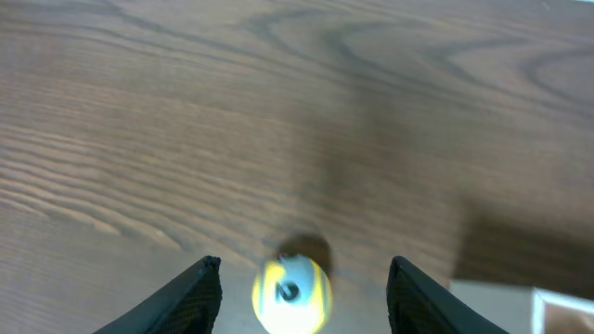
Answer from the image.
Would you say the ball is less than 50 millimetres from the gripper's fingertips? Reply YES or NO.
NO
